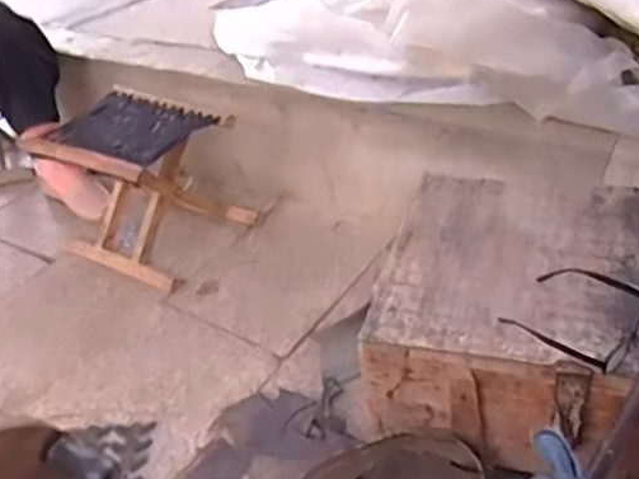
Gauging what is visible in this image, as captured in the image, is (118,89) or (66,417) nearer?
(66,417)

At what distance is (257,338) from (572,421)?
60.0cm

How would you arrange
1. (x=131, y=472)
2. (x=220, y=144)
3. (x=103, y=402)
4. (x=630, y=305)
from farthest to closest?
(x=220, y=144) → (x=103, y=402) → (x=131, y=472) → (x=630, y=305)

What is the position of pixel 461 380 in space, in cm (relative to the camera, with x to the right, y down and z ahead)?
(17.1, 16.9, 87.6)

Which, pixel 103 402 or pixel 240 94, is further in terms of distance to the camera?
pixel 240 94

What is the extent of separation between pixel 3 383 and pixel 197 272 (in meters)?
0.388

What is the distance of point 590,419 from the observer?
84.8 centimetres

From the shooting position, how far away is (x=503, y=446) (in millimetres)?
931

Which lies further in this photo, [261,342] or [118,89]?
[118,89]

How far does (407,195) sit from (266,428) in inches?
21.02

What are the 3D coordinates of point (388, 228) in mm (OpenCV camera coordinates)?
(135, -23, 1438)

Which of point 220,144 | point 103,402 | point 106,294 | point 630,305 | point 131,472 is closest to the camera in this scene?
point 630,305

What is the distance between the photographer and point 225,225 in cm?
157.7

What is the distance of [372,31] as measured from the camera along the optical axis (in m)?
1.372

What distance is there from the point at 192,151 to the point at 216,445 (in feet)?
3.092

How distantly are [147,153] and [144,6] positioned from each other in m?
0.780

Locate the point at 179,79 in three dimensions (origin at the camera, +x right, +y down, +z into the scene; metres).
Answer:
(-0.301, -0.348, 1.617)

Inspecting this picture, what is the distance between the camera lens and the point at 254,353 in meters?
1.253

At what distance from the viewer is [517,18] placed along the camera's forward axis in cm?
110.8

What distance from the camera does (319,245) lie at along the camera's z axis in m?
1.482

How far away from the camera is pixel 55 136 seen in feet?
4.734

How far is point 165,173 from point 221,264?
0.703ft

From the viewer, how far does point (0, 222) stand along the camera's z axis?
1.693m
